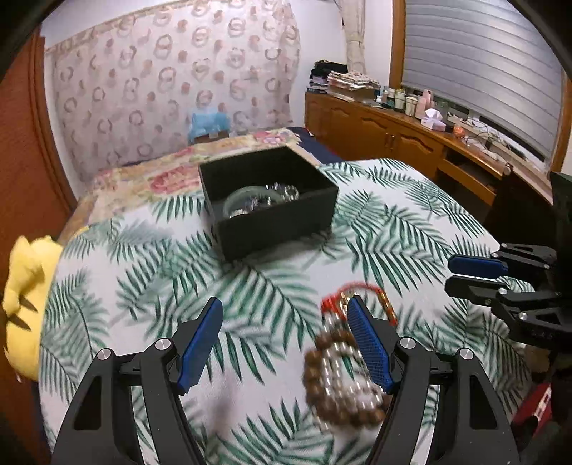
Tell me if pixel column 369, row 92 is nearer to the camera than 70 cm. No
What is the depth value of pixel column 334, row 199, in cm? 22.5 cm
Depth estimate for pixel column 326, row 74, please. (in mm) 1561 mm
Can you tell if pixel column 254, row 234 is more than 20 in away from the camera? No
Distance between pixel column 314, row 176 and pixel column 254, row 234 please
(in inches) 4.1 in
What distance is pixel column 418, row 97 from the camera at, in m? 1.160 m
